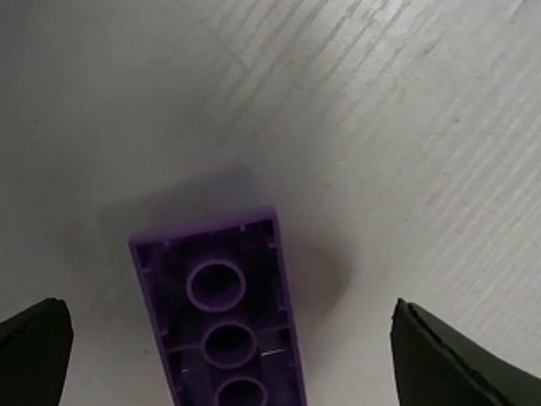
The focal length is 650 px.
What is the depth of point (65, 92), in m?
0.140
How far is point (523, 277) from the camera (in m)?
0.177
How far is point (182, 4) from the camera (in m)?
0.135
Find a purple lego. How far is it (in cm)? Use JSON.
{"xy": [213, 277], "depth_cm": 14.4}
